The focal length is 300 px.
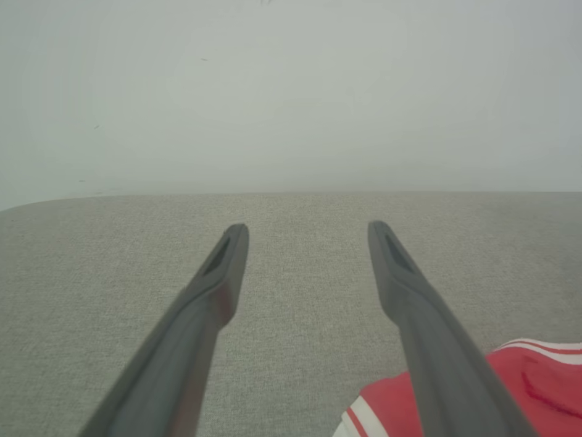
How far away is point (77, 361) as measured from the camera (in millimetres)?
236

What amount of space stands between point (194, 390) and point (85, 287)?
0.289 metres

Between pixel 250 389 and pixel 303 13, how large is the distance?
529mm

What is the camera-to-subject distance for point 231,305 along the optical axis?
8.4 centimetres

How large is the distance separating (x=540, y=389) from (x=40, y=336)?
0.373 meters

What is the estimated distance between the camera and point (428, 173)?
0.650 meters

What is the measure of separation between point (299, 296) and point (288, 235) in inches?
3.77

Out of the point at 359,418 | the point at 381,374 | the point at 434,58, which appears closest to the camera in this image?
the point at 359,418

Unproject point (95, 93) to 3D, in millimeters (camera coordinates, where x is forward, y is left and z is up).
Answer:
(546, 342, 220)

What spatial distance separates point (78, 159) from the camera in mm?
616

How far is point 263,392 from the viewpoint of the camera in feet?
0.701

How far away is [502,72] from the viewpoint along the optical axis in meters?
0.531

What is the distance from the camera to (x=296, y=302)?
27.5 cm

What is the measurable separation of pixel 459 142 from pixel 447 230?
13.51 inches

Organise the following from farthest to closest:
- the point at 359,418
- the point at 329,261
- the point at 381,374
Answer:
the point at 329,261
the point at 381,374
the point at 359,418

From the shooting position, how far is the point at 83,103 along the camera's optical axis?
1.824 feet

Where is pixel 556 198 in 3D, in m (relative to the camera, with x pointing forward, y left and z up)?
(0.462, -0.452, 0.034)

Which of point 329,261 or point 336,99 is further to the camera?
point 336,99

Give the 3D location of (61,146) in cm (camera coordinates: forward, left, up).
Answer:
(60.2, 43.7, 13.7)

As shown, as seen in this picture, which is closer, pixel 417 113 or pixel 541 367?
pixel 541 367

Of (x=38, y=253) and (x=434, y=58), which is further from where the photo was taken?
(x=434, y=58)

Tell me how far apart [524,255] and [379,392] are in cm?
25.9

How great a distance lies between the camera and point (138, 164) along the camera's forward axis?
0.625 m
